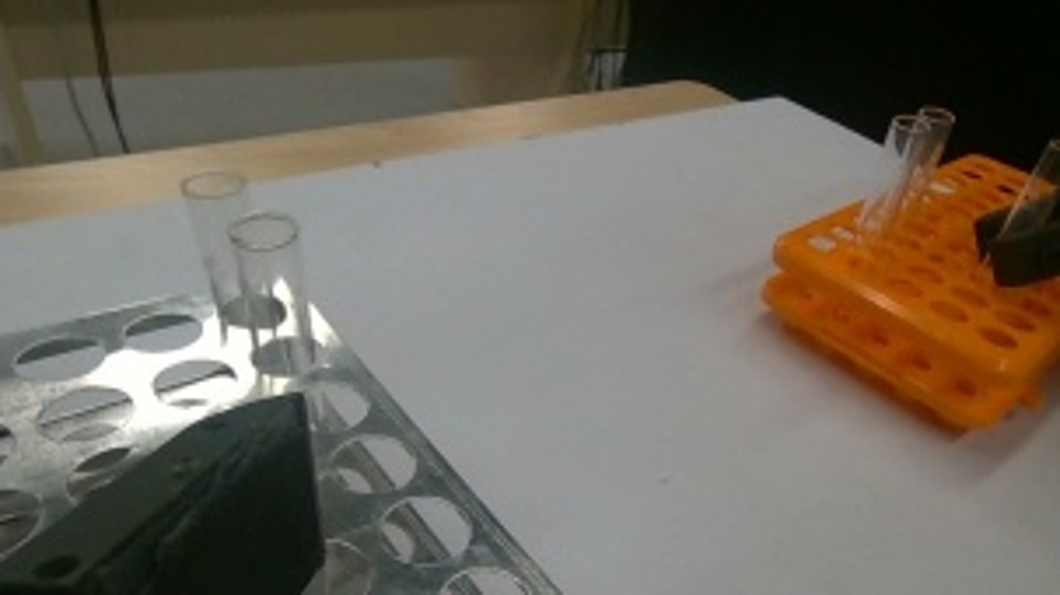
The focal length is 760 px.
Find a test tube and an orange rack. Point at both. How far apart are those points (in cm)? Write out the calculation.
Test tube: at (264, 232), depth ≈ 17.7 cm
Orange rack: at (893, 295), depth ≈ 33.2 cm
Gap across the image ≈ 20.6 cm
Depth gap = 33.2 - 17.7 = 15.5 cm
Distance = √(gap across the image² + depth gap²) = √(20.6² + 15.5²) = 25.8 cm
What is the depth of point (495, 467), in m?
0.279
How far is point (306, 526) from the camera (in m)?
0.084
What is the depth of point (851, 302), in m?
0.339
